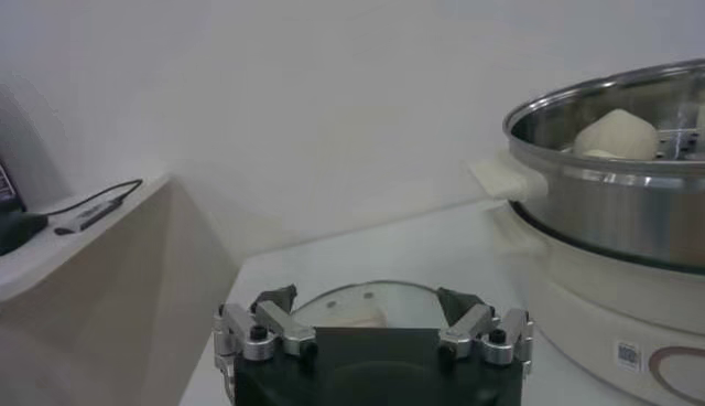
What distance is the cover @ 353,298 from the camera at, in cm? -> Its depth is about 51.1 cm.
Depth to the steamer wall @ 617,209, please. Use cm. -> Looks like 23.6 cm.
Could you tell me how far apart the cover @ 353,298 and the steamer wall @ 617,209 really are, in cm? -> My estimate is 35.0 cm.
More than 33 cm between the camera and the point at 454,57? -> yes
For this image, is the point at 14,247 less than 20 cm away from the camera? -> no
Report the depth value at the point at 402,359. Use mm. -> 143 mm.
